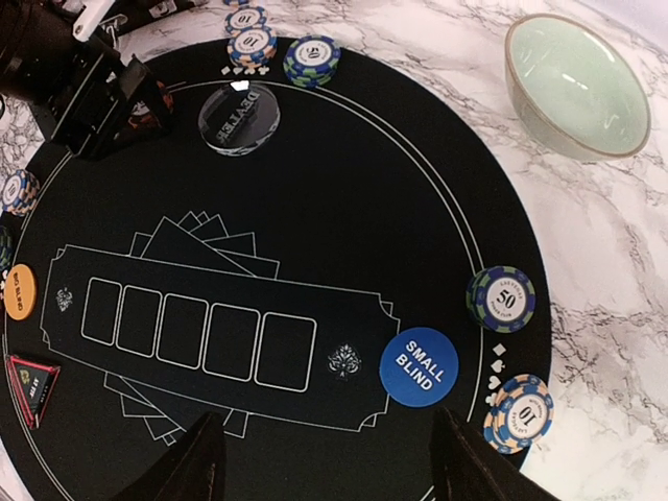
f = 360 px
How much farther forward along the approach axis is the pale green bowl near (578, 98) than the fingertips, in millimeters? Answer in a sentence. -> The pale green bowl lies ahead of the gripper tips, along the gripper axis, by 175 mm.
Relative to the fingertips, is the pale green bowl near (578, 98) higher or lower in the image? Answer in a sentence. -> The pale green bowl near (578, 98) is higher in the image.
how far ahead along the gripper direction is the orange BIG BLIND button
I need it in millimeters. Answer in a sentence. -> For the fingertips to be even with the orange BIG BLIND button, the arm must advance 136 mm.
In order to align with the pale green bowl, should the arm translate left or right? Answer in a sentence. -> To reach the pale green bowl, the hand has to go right.
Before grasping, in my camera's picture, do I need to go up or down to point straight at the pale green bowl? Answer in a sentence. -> For pointing at the pale green bowl, the required shift in the wrist image is up.
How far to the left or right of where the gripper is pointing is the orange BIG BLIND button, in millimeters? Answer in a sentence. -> For the fingers to line up with the orange BIG BLIND button, the hand should shift 266 mm left.
